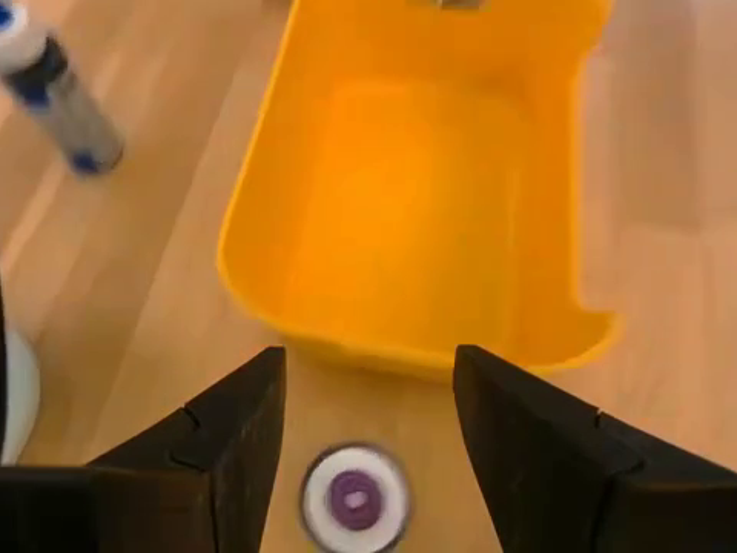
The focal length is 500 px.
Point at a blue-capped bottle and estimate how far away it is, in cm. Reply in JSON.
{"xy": [28, 60], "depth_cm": 22.6}
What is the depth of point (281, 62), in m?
0.22
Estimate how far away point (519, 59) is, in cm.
29.3
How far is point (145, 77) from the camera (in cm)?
32.6
